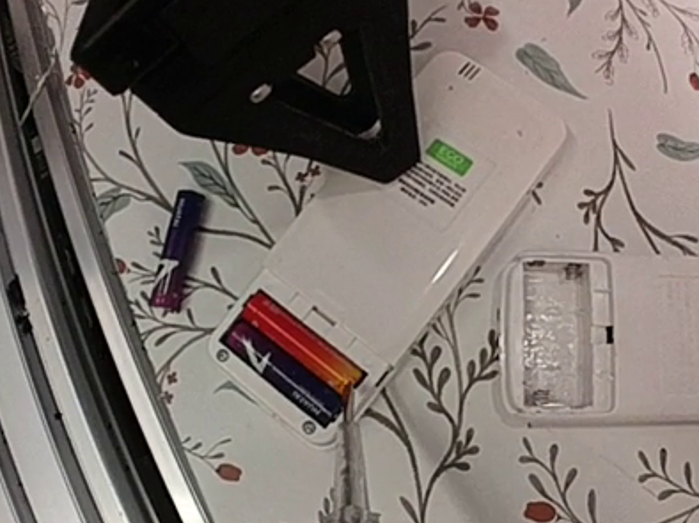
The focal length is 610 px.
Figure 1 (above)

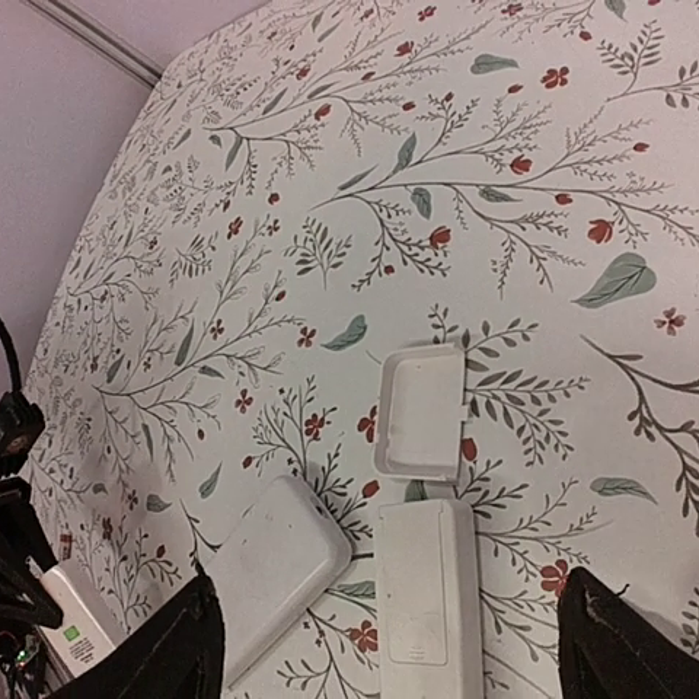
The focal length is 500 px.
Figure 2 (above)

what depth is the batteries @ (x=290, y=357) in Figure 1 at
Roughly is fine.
19 centimetres or so.
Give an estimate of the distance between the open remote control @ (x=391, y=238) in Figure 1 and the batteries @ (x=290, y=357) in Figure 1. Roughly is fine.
Around 5 centimetres.
